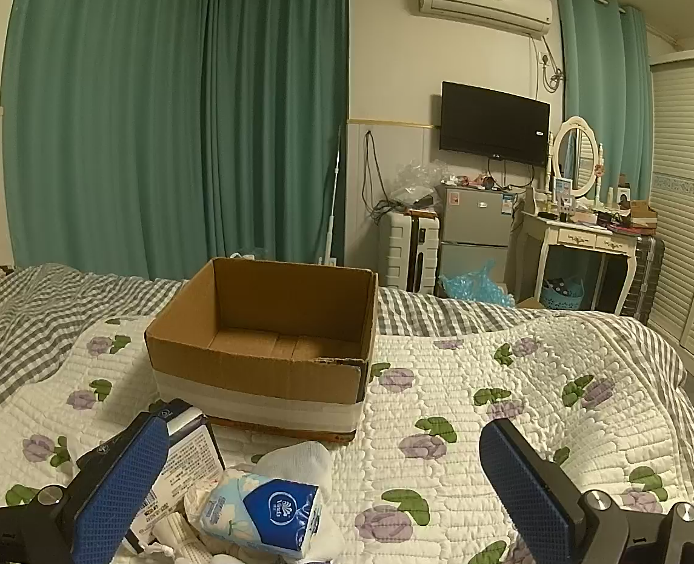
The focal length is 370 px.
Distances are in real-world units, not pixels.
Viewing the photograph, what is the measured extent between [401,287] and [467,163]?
2.887ft

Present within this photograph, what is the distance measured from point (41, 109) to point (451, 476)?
1.394m

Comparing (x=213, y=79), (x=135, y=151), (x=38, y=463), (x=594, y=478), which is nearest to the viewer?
(x=594, y=478)

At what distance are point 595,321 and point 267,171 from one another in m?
2.101

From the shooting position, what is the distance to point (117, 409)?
0.356 metres

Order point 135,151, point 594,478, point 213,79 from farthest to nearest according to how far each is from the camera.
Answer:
point 213,79 > point 135,151 > point 594,478

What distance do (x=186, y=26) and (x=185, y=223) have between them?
1.207 m

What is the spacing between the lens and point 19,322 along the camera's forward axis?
1.365 ft

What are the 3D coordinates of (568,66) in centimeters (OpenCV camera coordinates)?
(145.6, -142.6, 182.4)

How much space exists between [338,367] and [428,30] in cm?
232.1

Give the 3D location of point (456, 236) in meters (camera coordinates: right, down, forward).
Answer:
(0.572, -0.244, 1.900)

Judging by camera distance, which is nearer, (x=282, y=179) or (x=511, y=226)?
(x=511, y=226)

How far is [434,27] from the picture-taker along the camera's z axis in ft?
6.151

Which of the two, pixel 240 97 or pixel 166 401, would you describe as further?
pixel 240 97

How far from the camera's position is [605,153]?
76.86 inches

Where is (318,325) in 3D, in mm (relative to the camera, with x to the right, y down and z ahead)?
(-38, 58, 498)

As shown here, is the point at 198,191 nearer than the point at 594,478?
No

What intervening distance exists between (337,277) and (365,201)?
1.845 metres

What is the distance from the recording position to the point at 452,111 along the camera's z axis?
6.509 feet

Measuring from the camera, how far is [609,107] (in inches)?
72.92

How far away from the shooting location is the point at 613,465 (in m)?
0.230

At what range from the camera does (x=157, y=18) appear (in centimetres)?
134.7

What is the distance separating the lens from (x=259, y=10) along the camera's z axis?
1.899m
